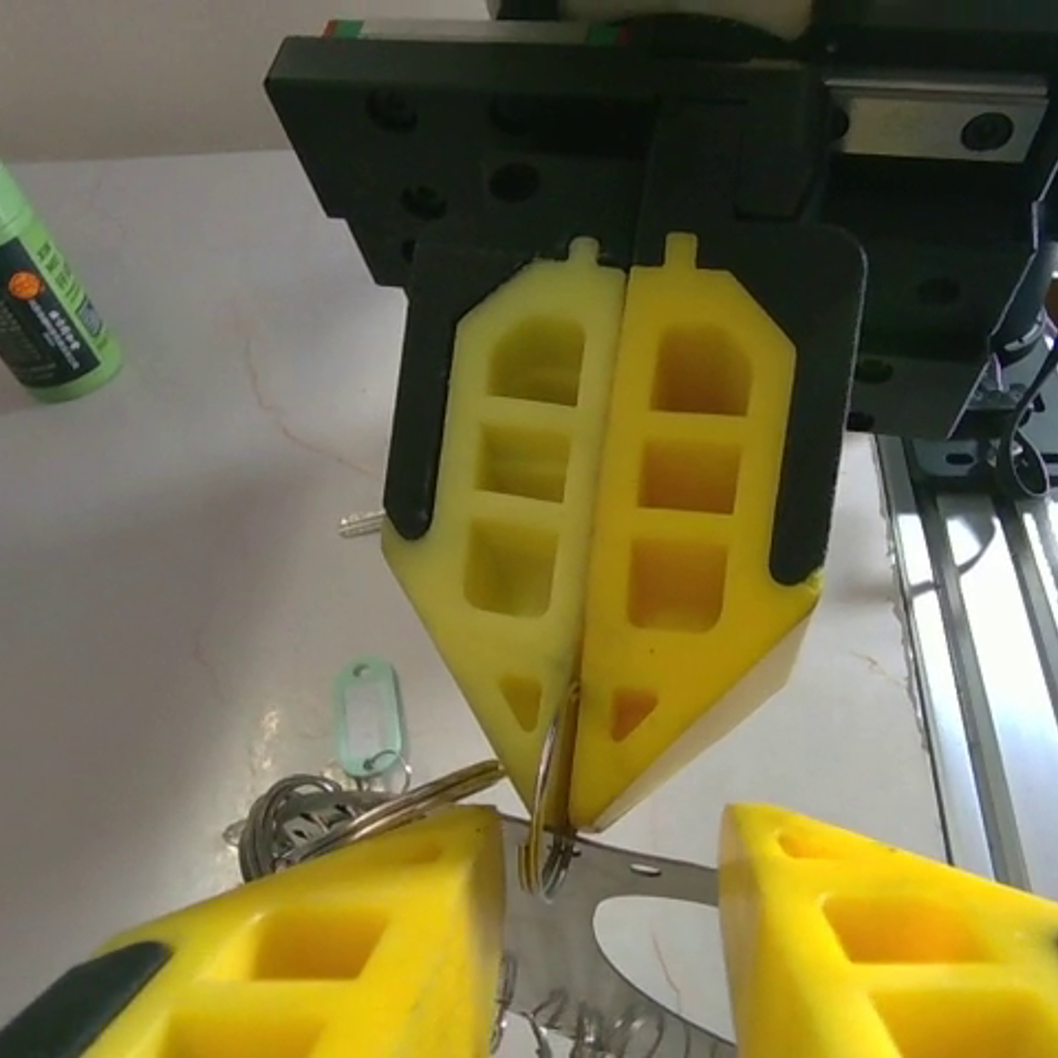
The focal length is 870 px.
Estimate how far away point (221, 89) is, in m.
0.661
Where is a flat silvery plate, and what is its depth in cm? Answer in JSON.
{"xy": [618, 937], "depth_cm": 24.8}
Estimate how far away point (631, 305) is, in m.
0.096
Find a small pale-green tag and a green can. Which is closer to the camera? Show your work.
Small pale-green tag: at (369, 715), depth ~ 30.2 cm
Green can: at (12, 274), depth ~ 38.6 cm
Compare the depths: 30.2 < 38.6
Closer to the camera: small pale-green tag
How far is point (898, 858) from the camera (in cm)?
7.6
